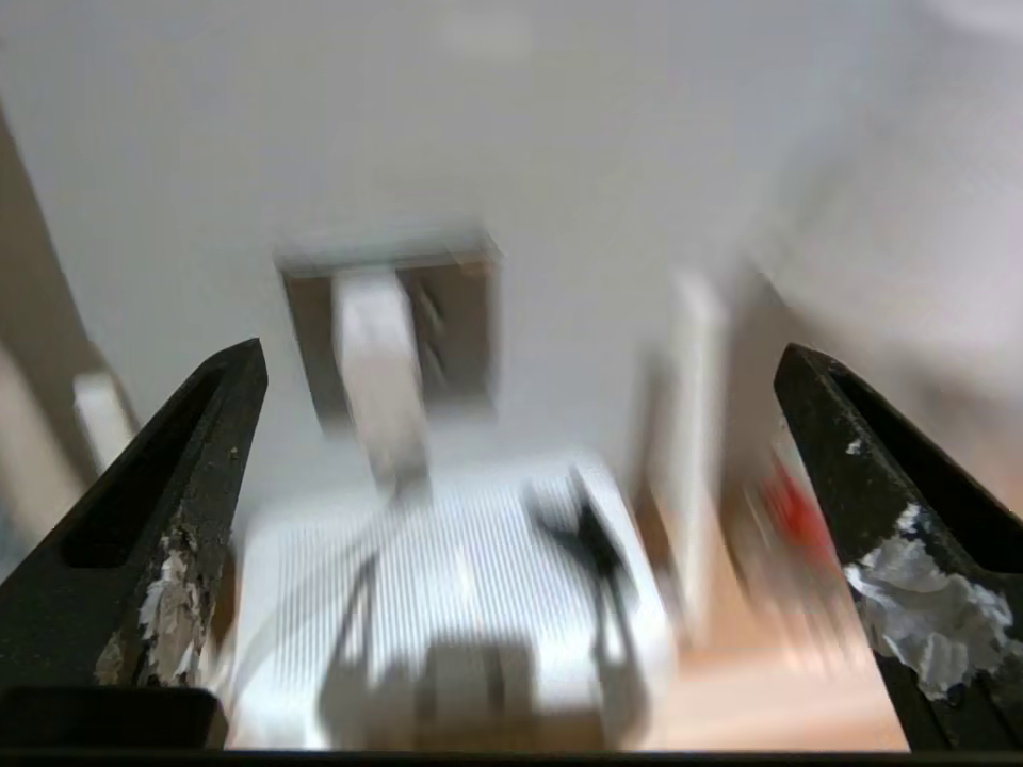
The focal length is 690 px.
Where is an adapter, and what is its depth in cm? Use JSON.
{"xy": [379, 372], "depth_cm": 25.8}
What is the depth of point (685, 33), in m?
0.24
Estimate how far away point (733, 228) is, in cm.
28.0
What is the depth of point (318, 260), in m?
0.27
